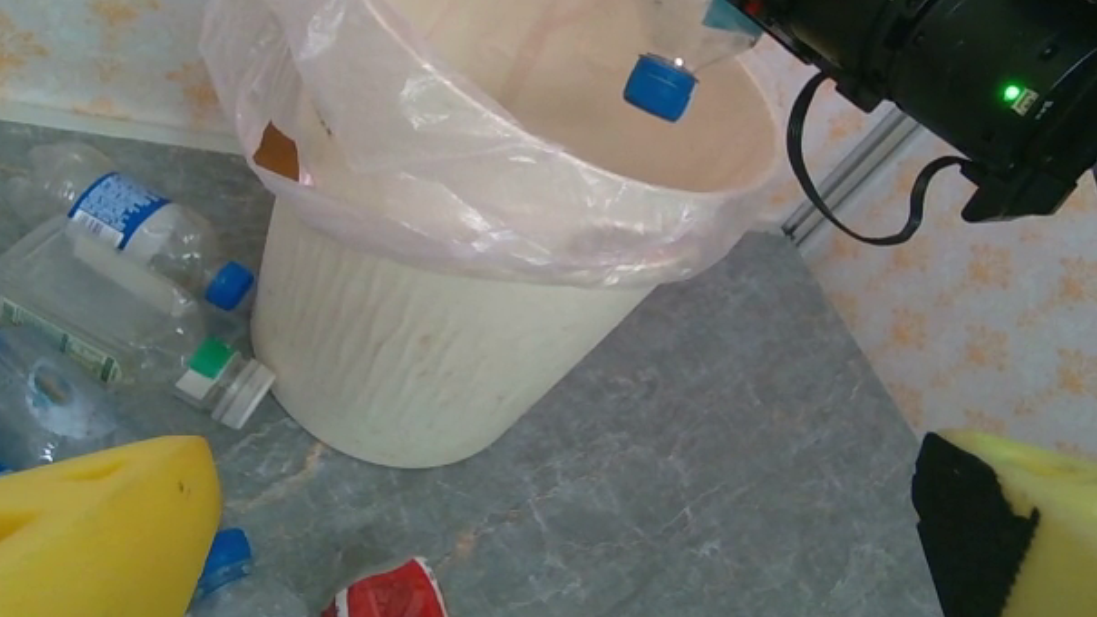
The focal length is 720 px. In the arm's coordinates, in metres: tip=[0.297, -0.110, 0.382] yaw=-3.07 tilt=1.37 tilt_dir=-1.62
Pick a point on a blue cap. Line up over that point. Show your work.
Blue cap: pixel (660, 89)
Going straight down, the gripper lands: below the picture
Offset right in the picture ≈ 0.079 m
Offset up in the picture ≈ 0.236 m
Picture right, in the arm's axes = (cos(yaw), sin(yaw)) = (cos(-3.07), sin(-3.07)) = (-0.997, -0.072)
Picture up, in the arm's axes = (-sin(yaw), cos(yaw)) = (0.072, -0.997)
Move = offset right · picture right + offset up · picture up = 0.079 · (-0.997, -0.072) + 0.236 · (0.072, -0.997) = (-0.062, -0.241) m
New position = tip + move = (0.297, -0.110) + (-0.062, -0.241) = (0.235, -0.351) m
Length of the move = √((-0.062)² + (-0.241)²) = 0.249 m
Already lined up (within 0.02 m)? 0.249 ≥ 0.02, so no
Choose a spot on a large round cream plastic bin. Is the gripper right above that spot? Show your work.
Large round cream plastic bin: pixel (416, 313)
Going straight down, the gripper lands: below the picture
Offset right in the picture ≈ 0.024 m
Offset up in the picture ≈ 0.195 m
Picture right, in the arm's axes = (cos(yaw), sin(yaw)) = (cos(-3.07), sin(-3.07)) = (-0.997, -0.072)
Picture up, in the arm's axes = (-sin(yaw), cos(yaw)) = (0.072, -0.997)
Move = offset right · picture right + offset up · picture up = 0.024 · (-0.997, -0.072) + 0.195 · (0.072, -0.997) = (-0.010, -0.196) m
New position = tip + move = (0.297, -0.110) + (-0.010, -0.196) = (0.287, -0.306) m
Length of the move = √((-0.010)² + (-0.196)²) = 0.196 m
Lined up (within 0.02 m)? 0.196 ≥ 0.02, so no
